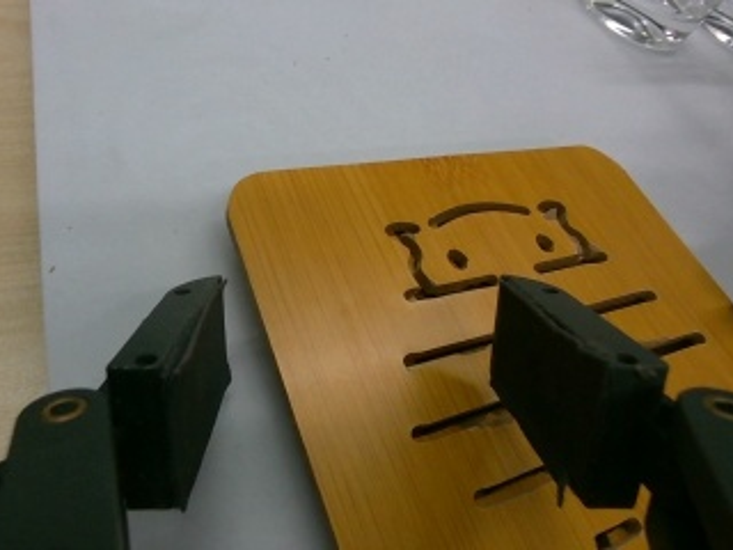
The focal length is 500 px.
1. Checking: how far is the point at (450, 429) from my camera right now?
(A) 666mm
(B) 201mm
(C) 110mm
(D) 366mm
C
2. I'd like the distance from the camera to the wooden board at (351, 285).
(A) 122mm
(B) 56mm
A
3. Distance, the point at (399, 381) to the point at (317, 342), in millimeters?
20mm
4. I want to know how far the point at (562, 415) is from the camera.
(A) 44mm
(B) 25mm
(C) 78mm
C
